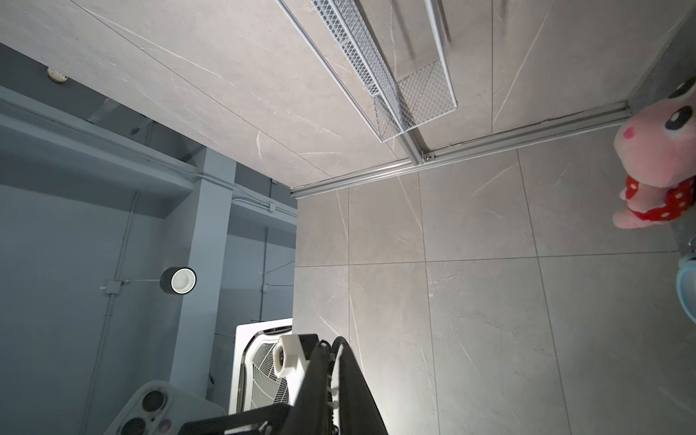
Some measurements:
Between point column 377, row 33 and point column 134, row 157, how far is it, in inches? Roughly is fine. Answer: 84
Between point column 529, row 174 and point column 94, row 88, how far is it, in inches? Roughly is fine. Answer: 40
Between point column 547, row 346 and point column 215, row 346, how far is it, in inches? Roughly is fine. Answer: 92
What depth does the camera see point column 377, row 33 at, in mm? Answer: 393
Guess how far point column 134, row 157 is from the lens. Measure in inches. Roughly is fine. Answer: 73
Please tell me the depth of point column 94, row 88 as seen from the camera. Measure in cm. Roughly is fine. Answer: 50
